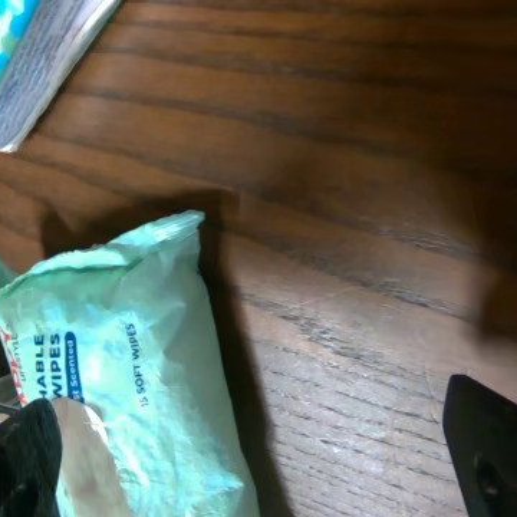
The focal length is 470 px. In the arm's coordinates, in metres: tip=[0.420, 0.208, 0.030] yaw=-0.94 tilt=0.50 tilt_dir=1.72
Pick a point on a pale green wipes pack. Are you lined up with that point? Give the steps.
Pale green wipes pack: at (102, 316)
Spot straight below the gripper: (297, 358)
Error right in the picture ≈ -0.041 m
Error up in the picture ≈ 0.015 m
Picture right, in the arm's axes = (cos(yaw), sin(yaw)) = (cos(-0.94), sin(-0.94)) = (0.590, -0.808)
Picture up, in the arm's axes = (-sin(yaw), cos(yaw)) = (0.808, 0.590)
Move = error right × picture right + error up × picture up = -0.041 × (0.590, -0.808) + 0.015 × (0.808, 0.590) = (-0.012, 0.042) m
Goal = tip + move = (0.420, 0.208) + (-0.012, 0.042) = (0.408, 0.250) m
Length of the move = √((-0.012)² + 0.042²) = 0.044 m
Lined up (within 0.02 m)? 0.044 ≥ 0.02, so no
